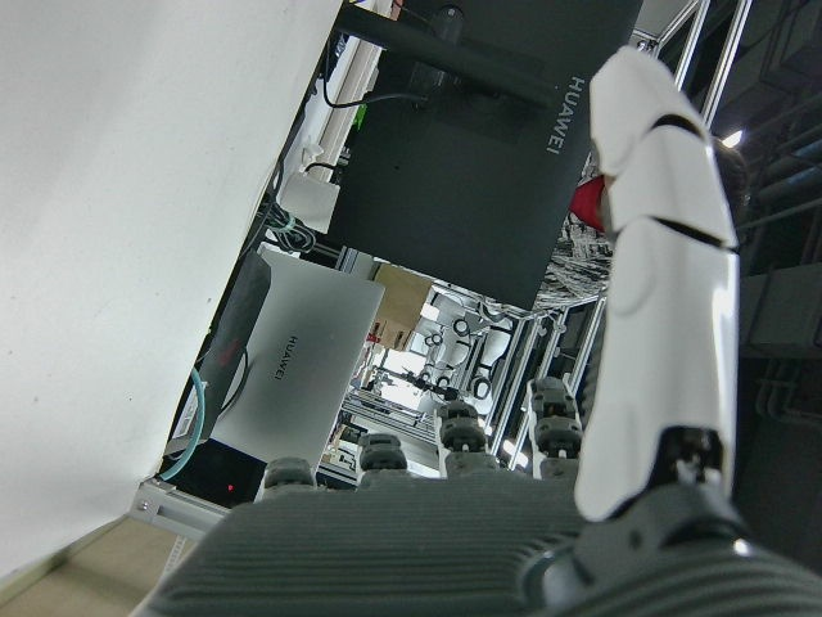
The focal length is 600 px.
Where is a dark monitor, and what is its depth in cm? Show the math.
Pixel: (460, 179)
Endpoints: (377, 82), (585, 156)
Apparent size = √((585 - 377)² + (156 - 82)²) = 221 px
Physical size ≈ 30.8 cm
Depth = focal length · physical size / apparent size = 600 · 30.8 / 221 = 83.6 cm
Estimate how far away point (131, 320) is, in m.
0.417
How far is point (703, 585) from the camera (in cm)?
7.1
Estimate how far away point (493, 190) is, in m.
0.821
